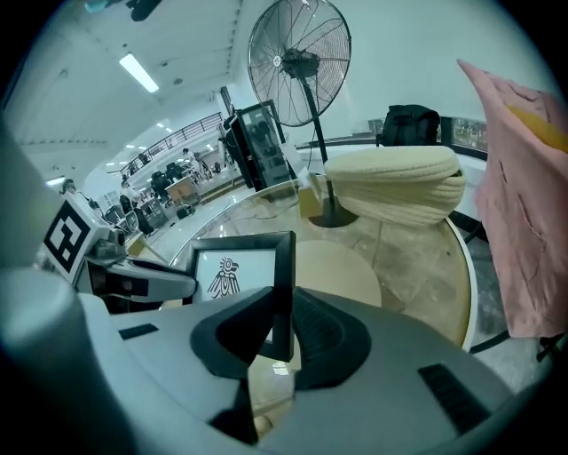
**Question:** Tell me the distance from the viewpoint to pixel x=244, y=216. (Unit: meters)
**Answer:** 0.530 m

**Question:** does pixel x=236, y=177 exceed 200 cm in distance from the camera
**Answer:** yes

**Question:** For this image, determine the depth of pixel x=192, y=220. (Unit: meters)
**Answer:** 2.234 m

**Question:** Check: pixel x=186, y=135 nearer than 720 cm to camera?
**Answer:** yes

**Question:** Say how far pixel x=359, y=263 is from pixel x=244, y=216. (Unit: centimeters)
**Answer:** 47.7 cm

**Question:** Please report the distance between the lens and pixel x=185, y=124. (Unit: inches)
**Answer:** 106.9 in

